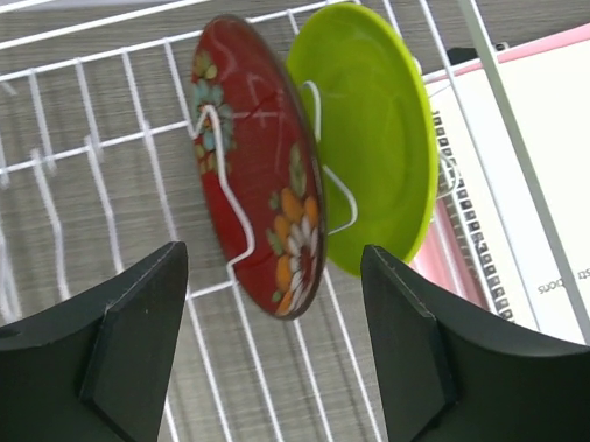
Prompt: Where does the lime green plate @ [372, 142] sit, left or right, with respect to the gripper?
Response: right

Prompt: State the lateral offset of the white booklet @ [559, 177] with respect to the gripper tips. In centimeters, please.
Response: right: 20.2 centimeters

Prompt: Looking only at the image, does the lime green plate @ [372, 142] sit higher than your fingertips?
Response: yes

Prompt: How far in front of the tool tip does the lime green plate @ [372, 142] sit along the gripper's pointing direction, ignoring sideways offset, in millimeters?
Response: around 88 millimeters

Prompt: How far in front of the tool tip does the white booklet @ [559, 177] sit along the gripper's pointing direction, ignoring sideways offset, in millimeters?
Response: around 139 millimeters

